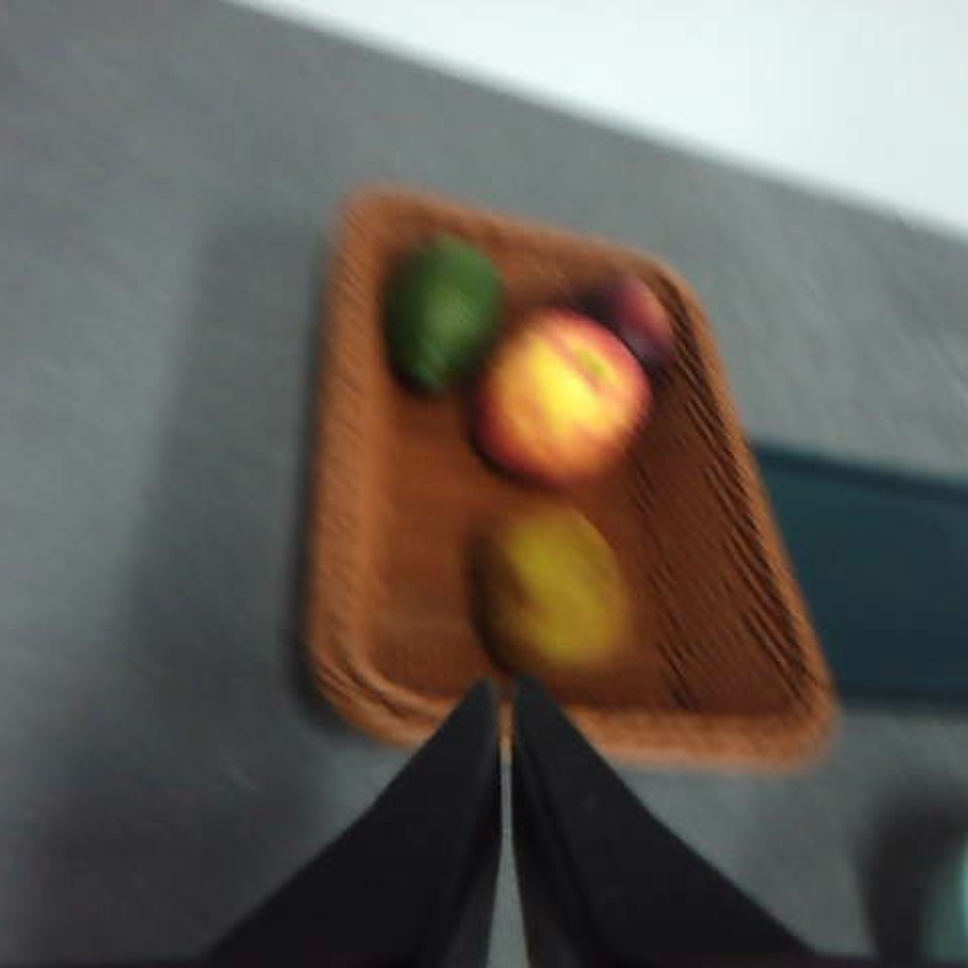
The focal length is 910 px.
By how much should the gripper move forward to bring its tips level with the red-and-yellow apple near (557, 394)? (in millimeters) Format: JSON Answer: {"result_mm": 265}
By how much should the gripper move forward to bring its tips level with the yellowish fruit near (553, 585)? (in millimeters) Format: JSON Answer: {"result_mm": 199}
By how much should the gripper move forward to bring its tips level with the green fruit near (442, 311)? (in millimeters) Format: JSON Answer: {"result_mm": 304}
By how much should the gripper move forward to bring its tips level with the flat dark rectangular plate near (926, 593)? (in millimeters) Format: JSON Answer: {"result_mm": 340}
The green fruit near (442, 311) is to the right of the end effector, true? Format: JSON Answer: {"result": false}
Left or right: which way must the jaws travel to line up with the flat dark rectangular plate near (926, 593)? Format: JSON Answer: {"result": "right"}
